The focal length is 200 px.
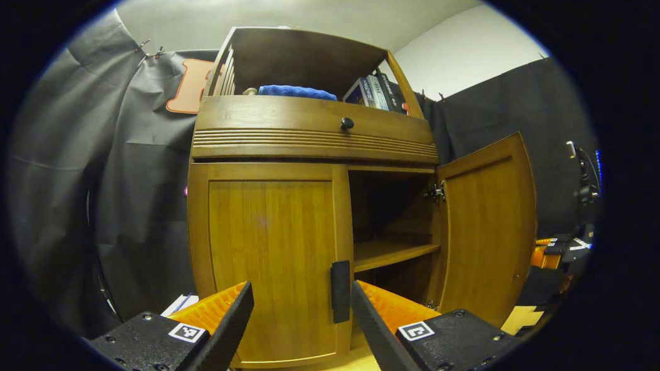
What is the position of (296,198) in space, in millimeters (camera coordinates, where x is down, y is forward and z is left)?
(23, 315, 54)

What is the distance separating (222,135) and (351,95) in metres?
0.541

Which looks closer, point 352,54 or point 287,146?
point 287,146

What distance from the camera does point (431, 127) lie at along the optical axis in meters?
1.090

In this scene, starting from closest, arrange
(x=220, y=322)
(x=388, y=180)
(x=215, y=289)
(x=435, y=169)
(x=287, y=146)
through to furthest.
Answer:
(x=220, y=322)
(x=215, y=289)
(x=287, y=146)
(x=435, y=169)
(x=388, y=180)

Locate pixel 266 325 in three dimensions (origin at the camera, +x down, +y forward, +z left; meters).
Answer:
(0.275, 0.253, 0.098)

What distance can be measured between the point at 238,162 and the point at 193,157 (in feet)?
0.251

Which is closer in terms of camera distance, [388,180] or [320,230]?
[320,230]

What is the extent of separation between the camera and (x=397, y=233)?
0.619m

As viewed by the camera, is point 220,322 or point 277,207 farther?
point 277,207

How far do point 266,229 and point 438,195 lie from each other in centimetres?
41.6

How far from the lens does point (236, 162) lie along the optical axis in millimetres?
284

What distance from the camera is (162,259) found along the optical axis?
426 millimetres

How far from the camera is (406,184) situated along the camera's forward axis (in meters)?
0.582

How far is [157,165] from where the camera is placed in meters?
0.464

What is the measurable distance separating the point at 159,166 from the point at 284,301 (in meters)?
0.591

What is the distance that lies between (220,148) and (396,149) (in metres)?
0.343

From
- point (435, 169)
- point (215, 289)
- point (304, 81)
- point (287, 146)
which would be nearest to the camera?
point (215, 289)

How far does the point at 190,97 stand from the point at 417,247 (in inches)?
37.21

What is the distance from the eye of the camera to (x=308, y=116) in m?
0.352

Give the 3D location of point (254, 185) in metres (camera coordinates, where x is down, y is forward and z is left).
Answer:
(-0.001, 0.292, 0.115)

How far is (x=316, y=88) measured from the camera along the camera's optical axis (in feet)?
2.545

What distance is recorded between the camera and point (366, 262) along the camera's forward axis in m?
0.371
